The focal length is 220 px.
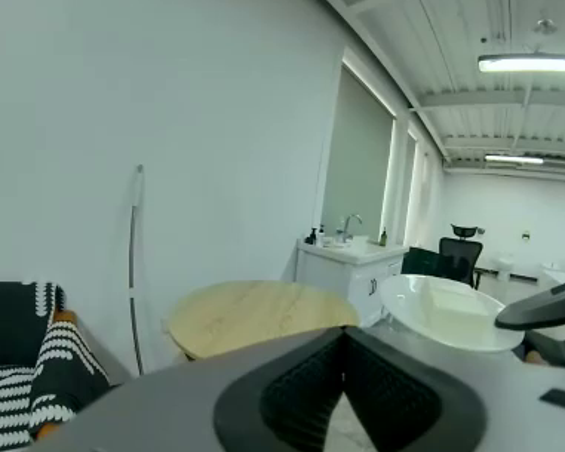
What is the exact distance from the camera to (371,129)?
7.626 feet

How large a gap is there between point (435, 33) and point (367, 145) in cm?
138.5

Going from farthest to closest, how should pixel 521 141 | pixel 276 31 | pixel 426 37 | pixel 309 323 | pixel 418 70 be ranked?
pixel 521 141
pixel 418 70
pixel 426 37
pixel 276 31
pixel 309 323

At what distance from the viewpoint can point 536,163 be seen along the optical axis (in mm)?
2615

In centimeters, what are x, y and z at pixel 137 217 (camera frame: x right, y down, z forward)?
(-65.8, -3.6, 98.3)

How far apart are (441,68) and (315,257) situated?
8.530 ft

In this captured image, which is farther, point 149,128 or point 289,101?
point 289,101

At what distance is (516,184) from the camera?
3039 millimetres

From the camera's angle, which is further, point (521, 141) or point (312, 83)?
point (521, 141)

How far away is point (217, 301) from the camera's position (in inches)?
29.69

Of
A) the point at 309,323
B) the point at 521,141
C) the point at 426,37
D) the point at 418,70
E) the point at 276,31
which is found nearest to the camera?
the point at 309,323

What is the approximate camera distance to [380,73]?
2.052 m

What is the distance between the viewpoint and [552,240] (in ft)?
8.108

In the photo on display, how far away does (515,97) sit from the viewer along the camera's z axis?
1543 millimetres

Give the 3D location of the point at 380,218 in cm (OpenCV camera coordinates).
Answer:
(127.9, -9.7, 275.7)

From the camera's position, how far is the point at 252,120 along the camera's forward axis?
1.263 meters

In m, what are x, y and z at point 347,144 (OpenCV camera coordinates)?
(0.613, -0.808, 2.049)

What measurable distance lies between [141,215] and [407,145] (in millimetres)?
3174

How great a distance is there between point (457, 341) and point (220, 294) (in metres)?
0.793

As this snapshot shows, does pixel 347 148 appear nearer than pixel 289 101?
No

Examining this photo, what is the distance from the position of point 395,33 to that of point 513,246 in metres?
4.710

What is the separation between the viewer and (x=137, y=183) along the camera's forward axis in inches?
37.74

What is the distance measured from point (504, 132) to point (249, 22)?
4356mm
